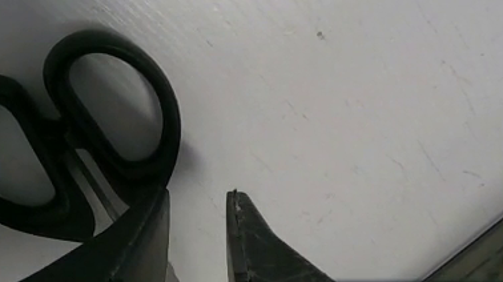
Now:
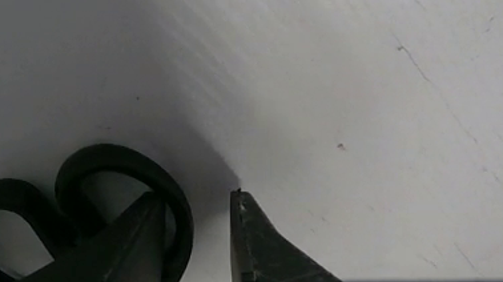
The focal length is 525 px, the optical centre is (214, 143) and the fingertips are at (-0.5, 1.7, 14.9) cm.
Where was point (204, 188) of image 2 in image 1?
[191, 79]
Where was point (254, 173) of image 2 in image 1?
[239, 62]
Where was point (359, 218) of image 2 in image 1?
[337, 115]
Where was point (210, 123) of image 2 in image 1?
[199, 4]
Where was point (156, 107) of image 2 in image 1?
out of view
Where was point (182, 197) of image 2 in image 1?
[169, 90]
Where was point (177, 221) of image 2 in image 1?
[164, 115]
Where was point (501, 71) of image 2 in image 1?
out of view
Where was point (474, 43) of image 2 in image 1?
out of view
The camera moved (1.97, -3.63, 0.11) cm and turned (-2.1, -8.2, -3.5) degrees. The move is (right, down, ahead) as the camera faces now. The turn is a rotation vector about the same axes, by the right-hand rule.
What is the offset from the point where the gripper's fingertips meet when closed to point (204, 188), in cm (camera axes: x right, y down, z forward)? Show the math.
Same point in image 1: (191, 79)
Lens distortion: small
Corrected for the turn = (191, 79) rotated by (2.1, 8.2, 3.5) degrees = (271, 60)
Parallax in y = 60 − 188 = -128 px
Pixels from centre = 60 − 143 = -83 px
Depth = (focal length × move down − pixels from centre × move ahead) / parallax = (525 × (-3.63) − (-83) × 0.11) / (-128) = (-1905.75 − (-9.13)) / (-128) = -1896.62 / (-128) = 14.8 cm
Right of the camera = (x − centre x) × depth / focal length = (204 − 214) × 14.8 / 525 = -0.3 cm
Down from the camera = (y − centre y) × depth / focal length = (188 − 143) × 14.8 / 525 = 1.3 cm
From the fingertips = (right, down, depth) − fingertips = (-0.3, 1.3, 14.8) − (-0.5, 1.7, 14.9) = (0.2, -0.4, -0.1) cm
Between the fingers? yes
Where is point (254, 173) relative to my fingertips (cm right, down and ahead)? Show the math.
Same point in image 1: (239, 62)
Lens distortion: small
Corrected for the turn = (239, 62) rotated by (2.1, 8.2, 3.5) degrees = (321, 45)
Parallax in y = 45 − 173 = -128 px
Pixels from centre = 45 − 143 = -98 px
Depth = (focal length × move down − pixels from centre × move ahead) / parallax = (525 × (-3.63) − (-98) × 0.11) / (-128) = (-1905.75 − (-10.78)) / (-128) = -1894.97 / (-128) = 14.8 cm
Right of the camera = (x − centre x) × depth / focal length = (254 − 214) × 14.8 / 525 = 1.1 cm
Down from the camera = (y − centre y) × depth / focal length = (173 − 143) × 14.8 / 525 = 0.8 cm
From the fingertips = (right, down, depth) − fingertips = (1.1, 0.8, 14.8) − (-0.5, 1.7, 14.9) = (1.6, -0.9, -0.1) cm
Between the fingers? maybe
